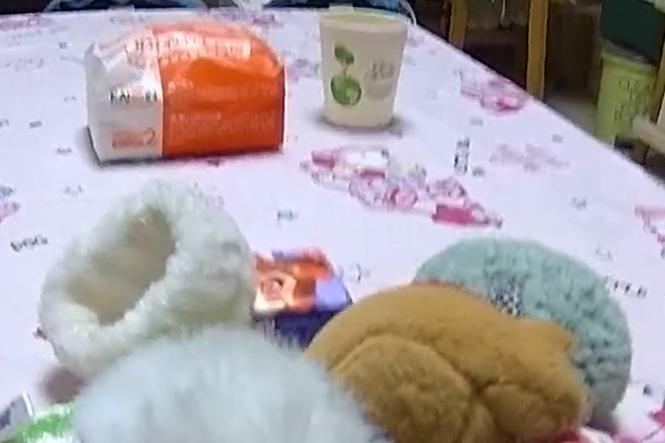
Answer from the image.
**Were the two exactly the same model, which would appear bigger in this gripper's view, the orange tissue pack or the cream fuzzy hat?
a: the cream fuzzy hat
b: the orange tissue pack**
a

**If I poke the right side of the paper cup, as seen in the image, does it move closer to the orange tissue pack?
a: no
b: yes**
b

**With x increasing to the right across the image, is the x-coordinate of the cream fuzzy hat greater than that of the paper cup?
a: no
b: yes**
a

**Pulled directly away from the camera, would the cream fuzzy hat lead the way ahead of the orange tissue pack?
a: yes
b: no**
b

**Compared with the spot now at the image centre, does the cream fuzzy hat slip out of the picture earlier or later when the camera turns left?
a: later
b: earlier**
a

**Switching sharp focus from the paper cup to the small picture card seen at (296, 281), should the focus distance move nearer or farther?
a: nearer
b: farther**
a

